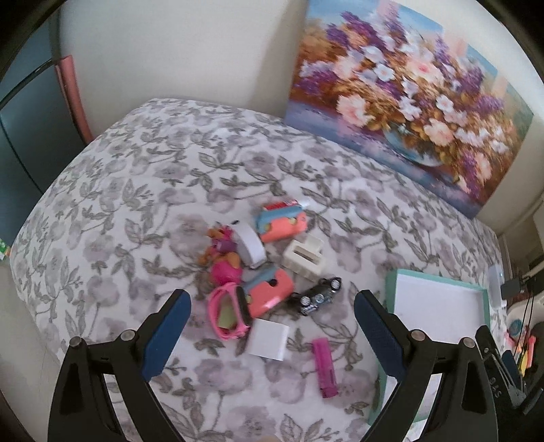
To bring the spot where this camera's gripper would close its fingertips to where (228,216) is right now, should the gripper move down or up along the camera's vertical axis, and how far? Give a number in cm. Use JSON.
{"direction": "up", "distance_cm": 6.0}

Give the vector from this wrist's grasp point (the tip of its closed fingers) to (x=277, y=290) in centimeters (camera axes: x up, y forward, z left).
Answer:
(-3.2, 10.8, -0.8)

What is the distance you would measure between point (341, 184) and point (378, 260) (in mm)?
156

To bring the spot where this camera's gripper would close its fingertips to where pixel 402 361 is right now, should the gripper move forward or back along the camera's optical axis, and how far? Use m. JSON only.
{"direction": "back", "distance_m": 0.074}

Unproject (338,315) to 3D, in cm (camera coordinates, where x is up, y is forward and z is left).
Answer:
(-10.6, 24.7, -8.8)

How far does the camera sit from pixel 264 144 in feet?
1.338

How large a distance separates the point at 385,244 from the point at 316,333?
18.5 cm

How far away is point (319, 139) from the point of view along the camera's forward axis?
0.438 meters

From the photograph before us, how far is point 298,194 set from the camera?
1.128ft

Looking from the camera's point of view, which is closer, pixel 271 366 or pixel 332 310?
pixel 271 366

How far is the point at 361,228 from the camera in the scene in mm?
320

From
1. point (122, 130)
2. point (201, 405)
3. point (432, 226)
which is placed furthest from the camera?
point (122, 130)

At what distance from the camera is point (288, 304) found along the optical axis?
9.79 inches

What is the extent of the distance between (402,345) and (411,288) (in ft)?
0.893

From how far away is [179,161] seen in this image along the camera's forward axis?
1.191ft

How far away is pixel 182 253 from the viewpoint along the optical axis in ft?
0.881

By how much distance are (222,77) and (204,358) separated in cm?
65.0

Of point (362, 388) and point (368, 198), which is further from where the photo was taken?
point (368, 198)

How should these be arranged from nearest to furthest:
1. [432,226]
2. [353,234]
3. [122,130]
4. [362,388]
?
[362,388]
[353,234]
[432,226]
[122,130]

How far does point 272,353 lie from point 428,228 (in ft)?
1.237

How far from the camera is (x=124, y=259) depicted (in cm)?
25.2

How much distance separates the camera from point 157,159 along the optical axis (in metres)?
0.363

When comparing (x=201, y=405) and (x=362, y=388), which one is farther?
(x=362, y=388)

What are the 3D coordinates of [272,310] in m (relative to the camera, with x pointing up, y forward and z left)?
(-0.094, 0.244, -0.002)

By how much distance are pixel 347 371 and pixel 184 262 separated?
0.844 ft

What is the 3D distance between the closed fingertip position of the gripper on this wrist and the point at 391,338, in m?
0.081

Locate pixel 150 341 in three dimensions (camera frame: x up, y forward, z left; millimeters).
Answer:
(-42, 64, 48)
